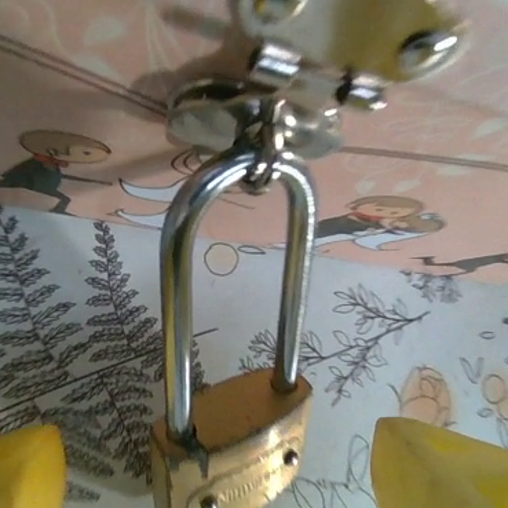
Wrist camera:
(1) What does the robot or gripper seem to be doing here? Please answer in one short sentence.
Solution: It seems to be working with a padlock that hangs from the metal latch of a decorated box.
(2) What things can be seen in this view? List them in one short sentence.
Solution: I can see a padlock, a metal latch, a pink box with cartoon figures, a white surface with plant drawings, and two yellow gripper fingertips.
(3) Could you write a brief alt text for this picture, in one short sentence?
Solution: A brass padlock with a long silver shackle hangs from the latch of a pink illustrated box, with yellow gripper fingertips at the lower edges.
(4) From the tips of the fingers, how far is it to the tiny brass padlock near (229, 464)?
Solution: It measures 0.8 centimeters.
